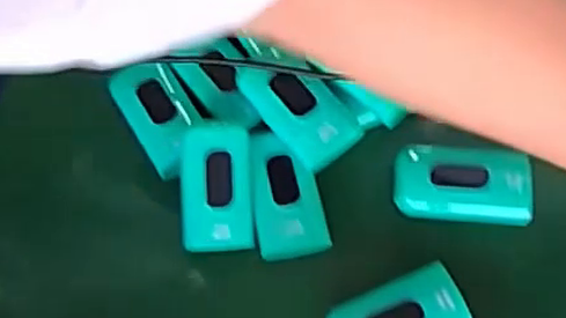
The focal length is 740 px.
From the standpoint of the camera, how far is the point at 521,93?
0.880 ft

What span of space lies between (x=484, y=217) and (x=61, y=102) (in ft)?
0.803

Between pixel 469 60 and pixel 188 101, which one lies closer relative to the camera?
pixel 469 60

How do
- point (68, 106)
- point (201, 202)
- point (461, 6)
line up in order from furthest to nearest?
point (68, 106)
point (201, 202)
point (461, 6)

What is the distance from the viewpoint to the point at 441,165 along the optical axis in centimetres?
39.7

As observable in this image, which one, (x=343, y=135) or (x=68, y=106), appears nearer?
(x=343, y=135)

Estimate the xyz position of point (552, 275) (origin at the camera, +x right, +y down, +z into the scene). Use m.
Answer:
(0.174, 0.076, 0.502)

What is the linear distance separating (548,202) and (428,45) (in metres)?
0.270

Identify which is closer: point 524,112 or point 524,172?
point 524,112

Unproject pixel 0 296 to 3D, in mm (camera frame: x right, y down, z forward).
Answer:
(-152, 74, 387)

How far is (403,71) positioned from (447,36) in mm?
20

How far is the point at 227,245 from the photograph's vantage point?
1.242 ft

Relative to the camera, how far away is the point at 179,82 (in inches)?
15.97

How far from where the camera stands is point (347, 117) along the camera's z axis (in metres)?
0.392

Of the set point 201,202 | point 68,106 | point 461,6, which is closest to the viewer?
point 461,6

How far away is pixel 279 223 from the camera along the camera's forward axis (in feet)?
1.251

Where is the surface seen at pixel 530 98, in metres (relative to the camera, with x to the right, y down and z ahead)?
(0.086, -0.021, 0.269)

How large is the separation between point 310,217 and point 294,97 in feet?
0.206

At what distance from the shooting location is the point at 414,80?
0.275 meters

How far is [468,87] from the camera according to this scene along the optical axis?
27.2cm

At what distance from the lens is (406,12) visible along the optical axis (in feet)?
0.850

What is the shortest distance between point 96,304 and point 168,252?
48 mm

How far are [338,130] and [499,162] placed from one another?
0.087m
